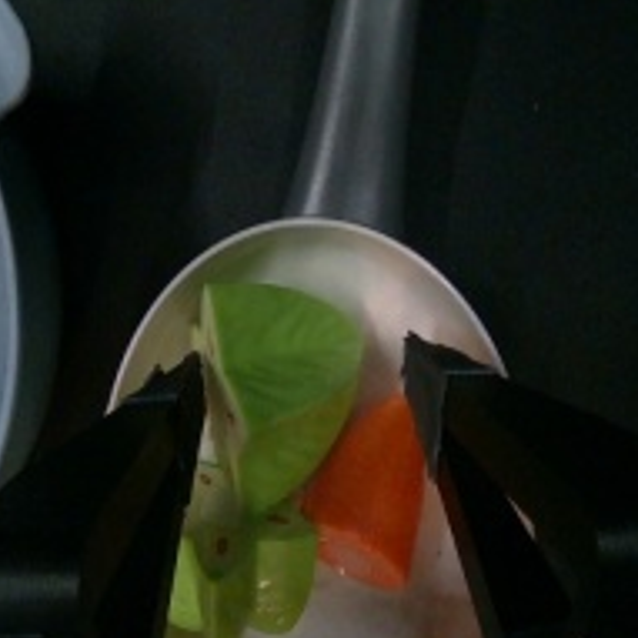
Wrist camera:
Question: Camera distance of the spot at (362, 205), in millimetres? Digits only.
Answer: 149

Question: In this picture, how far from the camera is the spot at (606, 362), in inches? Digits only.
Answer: 6.3

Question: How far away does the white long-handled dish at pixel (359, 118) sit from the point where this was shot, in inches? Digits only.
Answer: 5.8

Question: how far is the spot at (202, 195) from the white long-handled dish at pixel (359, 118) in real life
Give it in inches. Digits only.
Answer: 2.0

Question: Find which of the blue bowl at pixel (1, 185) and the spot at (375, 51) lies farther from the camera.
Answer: spot at (375, 51)

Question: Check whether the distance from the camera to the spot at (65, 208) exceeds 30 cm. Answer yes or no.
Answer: no

